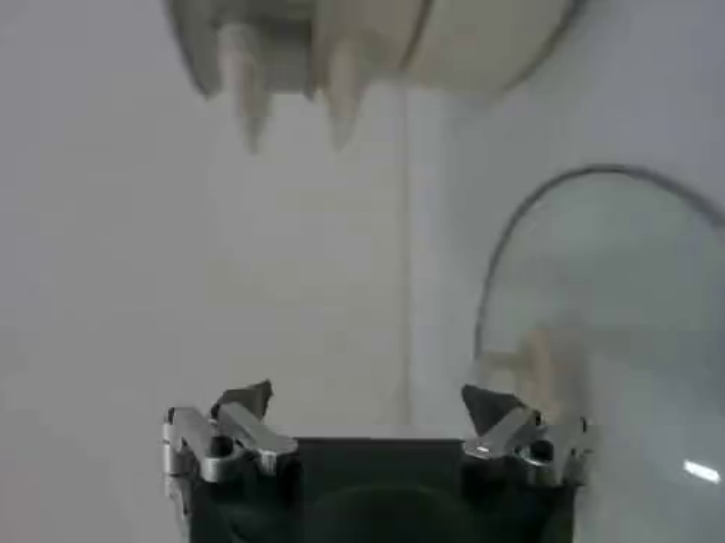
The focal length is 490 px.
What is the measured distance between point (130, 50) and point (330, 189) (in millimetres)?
315

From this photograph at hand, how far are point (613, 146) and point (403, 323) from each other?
1.475 feet

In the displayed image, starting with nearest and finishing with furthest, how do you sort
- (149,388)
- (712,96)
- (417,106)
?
1. (712,96)
2. (417,106)
3. (149,388)

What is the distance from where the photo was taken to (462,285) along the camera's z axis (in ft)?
1.54

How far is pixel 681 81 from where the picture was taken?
0.21 m

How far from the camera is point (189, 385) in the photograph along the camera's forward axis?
0.65 metres

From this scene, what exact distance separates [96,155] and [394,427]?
544mm

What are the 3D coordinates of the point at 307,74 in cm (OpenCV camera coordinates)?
(-3.1, -11.2, 27.4)

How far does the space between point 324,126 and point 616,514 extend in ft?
1.77

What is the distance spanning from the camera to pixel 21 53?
23.76 inches

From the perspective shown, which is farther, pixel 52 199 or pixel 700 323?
pixel 52 199

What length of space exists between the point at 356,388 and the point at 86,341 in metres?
0.37

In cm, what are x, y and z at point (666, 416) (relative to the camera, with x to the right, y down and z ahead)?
(14.1, 6.8, 23.0)

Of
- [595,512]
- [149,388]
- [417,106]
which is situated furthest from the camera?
[149,388]

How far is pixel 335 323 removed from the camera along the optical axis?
668 millimetres

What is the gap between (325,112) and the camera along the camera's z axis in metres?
0.65

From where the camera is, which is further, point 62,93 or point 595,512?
point 62,93

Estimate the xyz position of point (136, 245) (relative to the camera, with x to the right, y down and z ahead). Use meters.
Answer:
(-0.299, -0.034, 0.631)

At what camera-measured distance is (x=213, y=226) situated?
2.104 feet

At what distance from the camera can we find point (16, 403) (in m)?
0.63

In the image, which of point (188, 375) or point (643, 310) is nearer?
point (643, 310)

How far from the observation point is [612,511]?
270 mm

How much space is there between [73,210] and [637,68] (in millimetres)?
639
